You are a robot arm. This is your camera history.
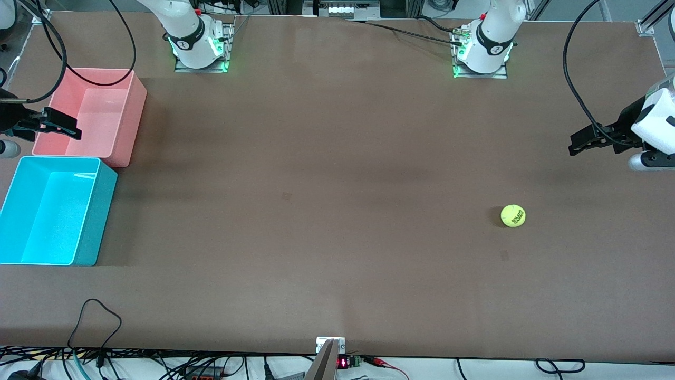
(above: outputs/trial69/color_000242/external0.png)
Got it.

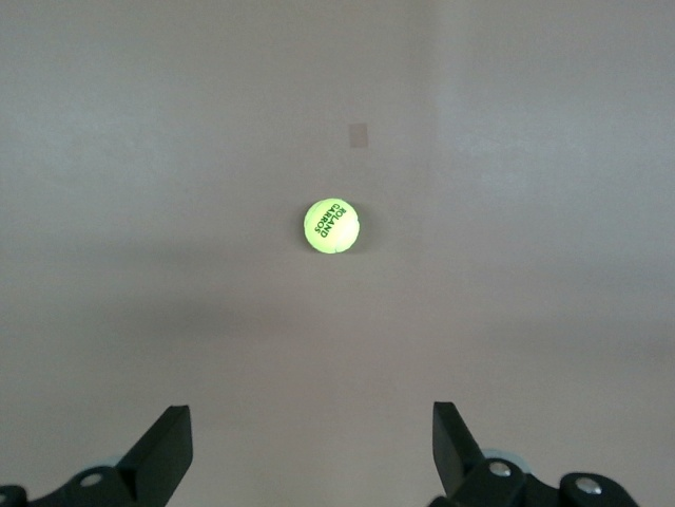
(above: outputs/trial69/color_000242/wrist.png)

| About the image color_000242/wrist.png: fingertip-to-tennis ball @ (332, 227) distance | 335 mm. |
